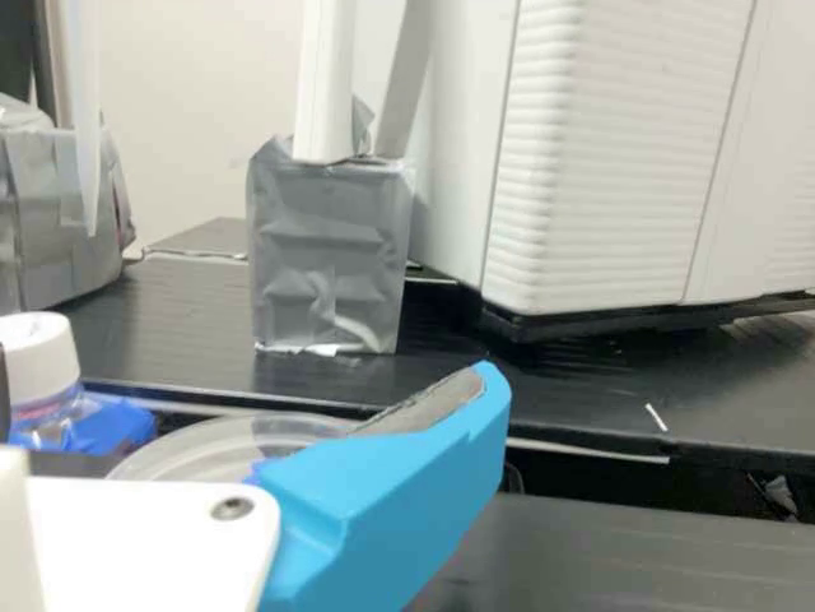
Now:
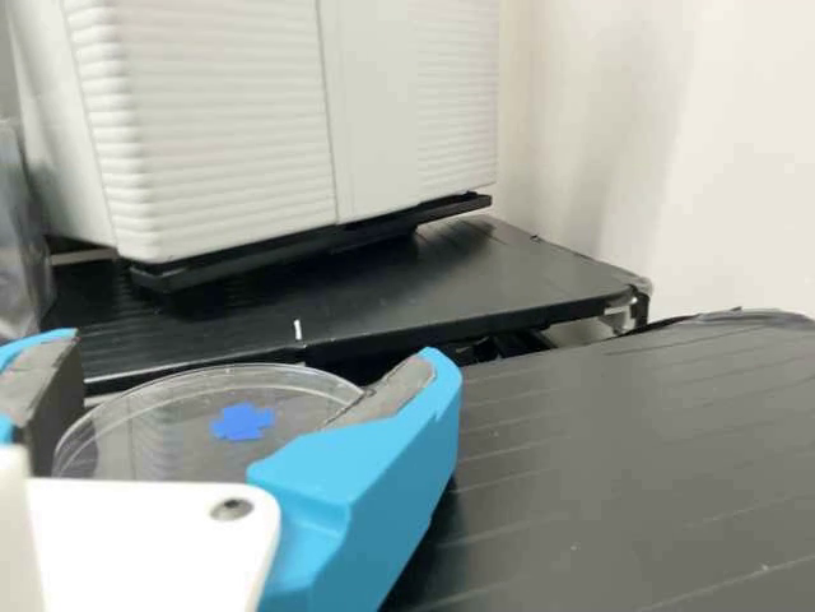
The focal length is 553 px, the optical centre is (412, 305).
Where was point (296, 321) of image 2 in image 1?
[647, 406]
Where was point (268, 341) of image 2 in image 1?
[622, 421]
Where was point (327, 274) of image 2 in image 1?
[650, 352]
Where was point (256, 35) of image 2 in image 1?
[676, 111]
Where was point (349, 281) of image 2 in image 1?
[682, 367]
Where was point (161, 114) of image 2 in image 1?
[575, 178]
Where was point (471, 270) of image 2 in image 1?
out of view
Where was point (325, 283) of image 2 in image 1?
[653, 363]
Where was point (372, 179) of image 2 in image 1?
[726, 263]
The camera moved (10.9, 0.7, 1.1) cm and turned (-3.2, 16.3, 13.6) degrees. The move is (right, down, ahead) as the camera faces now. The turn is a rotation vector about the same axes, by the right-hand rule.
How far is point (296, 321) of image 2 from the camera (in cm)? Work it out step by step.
Same point in image 1: (647, 406)
Lens distortion: small
With the camera's turn undone = (647, 406) rotated by (3.2, -16.3, -13.6) degrees = (489, 333)
Parallax in x = 489 − 296 = 193 px
Pixels from centre = 489 − 412 = 77 px
Depth = (focal length × move right − pixels from centre × move ahead) ÷ parallax = (553 × 10.9 − 77 × 1.1) ÷ 193 = (6027.7 − 84.7) ÷ 193 = 5943 ÷ 193 = 30.8 cm
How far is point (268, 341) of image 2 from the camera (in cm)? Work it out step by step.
Same point in image 1: (622, 421)
Lens distortion: small
With the camera's turn undone = (622, 421) rotated by (3.2, -16.3, -13.6) degrees = (472, 352)
Parallax in x = 472 − 268 = 204 px
Pixels from centre = 472 − 412 = 60 px
Depth = (focal length × move right − pixels from centre × move ahead) ÷ parallax = (553 × 10.9 − 60 × 1.1) ÷ 204 = (6027.7 − 66) ÷ 204 = 5961.7 ÷ 204 = 29.2 cm
